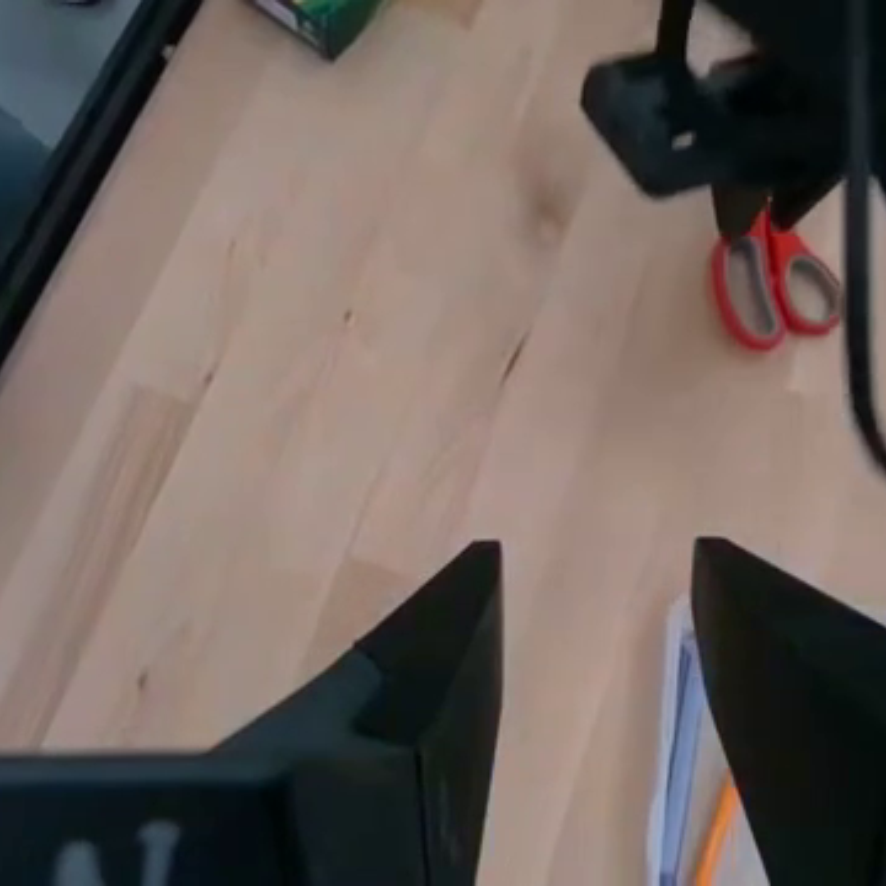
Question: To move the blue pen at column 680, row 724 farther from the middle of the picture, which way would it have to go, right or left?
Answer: Right

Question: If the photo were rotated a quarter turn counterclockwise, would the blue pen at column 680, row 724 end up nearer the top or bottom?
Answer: Top

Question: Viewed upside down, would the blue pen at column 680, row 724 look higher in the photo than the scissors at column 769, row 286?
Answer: Yes

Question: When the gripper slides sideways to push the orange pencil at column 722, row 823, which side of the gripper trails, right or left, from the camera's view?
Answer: Left

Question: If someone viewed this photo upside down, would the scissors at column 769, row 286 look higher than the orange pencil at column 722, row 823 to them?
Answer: No

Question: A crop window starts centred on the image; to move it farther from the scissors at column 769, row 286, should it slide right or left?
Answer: Left

